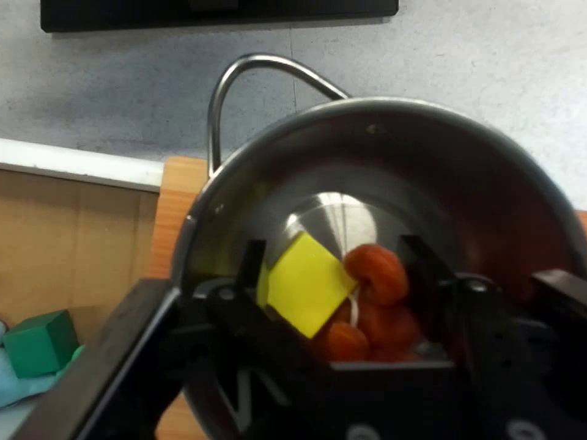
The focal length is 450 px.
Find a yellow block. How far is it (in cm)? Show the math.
Pixel: (311, 283)
Edge pixels: (278, 260), (336, 309)
Size in pixels = sqrt((336 - 278)^2 + (309 - 260)^2) = 76 px
Actual size ≈ 3.0 cm
Distance = focal length * actual size / size in pixels = 450 * 3.0 / 76 = 17.8 cm
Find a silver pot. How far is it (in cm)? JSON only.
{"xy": [373, 168], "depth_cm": 17.8}
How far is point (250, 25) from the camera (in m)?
0.790
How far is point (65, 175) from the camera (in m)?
0.242
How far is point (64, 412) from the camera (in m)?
0.080
